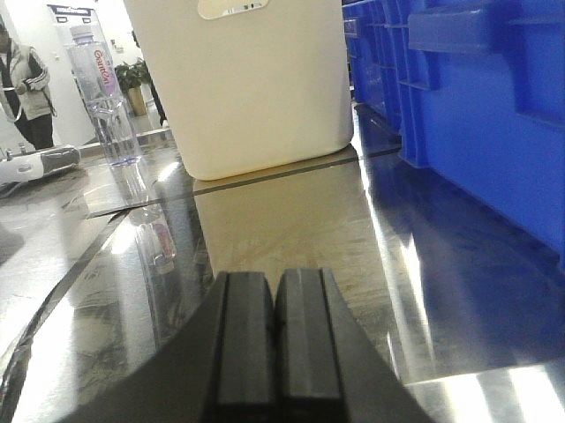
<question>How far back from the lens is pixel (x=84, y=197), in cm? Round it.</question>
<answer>about 59cm</answer>
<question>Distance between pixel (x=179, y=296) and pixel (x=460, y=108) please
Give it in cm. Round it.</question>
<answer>about 24cm</answer>
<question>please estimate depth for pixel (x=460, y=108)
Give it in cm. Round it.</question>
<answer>about 32cm</answer>
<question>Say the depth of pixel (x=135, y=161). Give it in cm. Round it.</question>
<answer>about 72cm</answer>
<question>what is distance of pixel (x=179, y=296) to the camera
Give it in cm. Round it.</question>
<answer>about 30cm</answer>
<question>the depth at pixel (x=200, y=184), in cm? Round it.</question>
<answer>about 54cm</answer>
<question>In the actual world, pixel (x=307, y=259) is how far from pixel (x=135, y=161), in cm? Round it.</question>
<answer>about 48cm</answer>
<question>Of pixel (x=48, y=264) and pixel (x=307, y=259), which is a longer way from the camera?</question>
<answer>pixel (x=48, y=264)</answer>
